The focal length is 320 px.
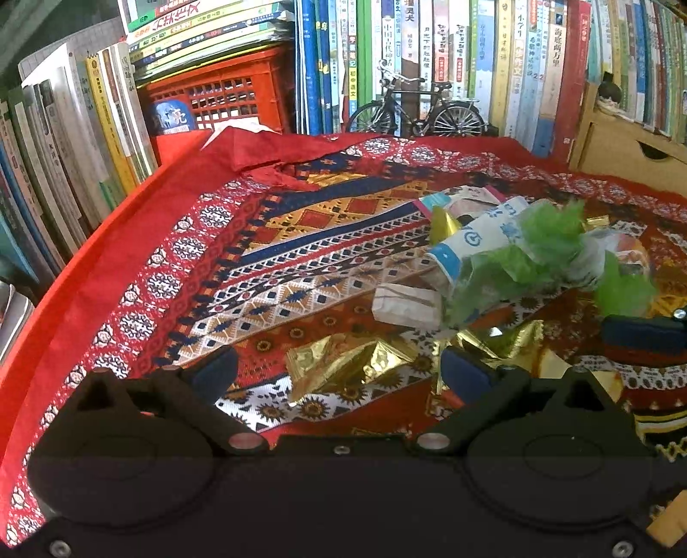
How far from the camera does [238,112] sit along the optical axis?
0.358m

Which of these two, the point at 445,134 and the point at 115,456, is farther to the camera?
the point at 445,134

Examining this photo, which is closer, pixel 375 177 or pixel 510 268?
pixel 510 268

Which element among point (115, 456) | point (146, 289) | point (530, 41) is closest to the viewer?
point (115, 456)

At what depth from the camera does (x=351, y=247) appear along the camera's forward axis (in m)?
0.245

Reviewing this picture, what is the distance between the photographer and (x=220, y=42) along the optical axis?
28.6cm

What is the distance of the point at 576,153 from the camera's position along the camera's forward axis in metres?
0.304

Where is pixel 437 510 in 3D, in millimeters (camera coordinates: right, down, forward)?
(16, 39, 39)

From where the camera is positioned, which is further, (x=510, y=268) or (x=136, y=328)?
(x=136, y=328)

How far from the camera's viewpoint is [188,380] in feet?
0.302

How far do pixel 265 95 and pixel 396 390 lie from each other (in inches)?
13.47

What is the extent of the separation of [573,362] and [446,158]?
0.255 metres

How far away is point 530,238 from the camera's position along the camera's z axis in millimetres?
173

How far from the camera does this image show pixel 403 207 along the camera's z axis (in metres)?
0.274

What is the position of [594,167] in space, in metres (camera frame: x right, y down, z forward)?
(0.325, -0.132, 0.299)

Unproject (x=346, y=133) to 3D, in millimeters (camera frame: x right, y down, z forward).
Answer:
(6, -160, 352)

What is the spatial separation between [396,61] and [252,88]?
0.175 metres

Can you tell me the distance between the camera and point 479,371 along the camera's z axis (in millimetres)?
97

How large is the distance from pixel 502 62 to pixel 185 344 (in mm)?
442

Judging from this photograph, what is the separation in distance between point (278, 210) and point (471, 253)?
17.0cm

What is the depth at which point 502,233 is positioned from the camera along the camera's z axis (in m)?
0.205

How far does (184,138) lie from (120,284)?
10.23 inches

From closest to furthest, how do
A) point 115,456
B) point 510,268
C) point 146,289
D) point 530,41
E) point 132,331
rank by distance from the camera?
point 115,456 < point 510,268 < point 132,331 < point 146,289 < point 530,41
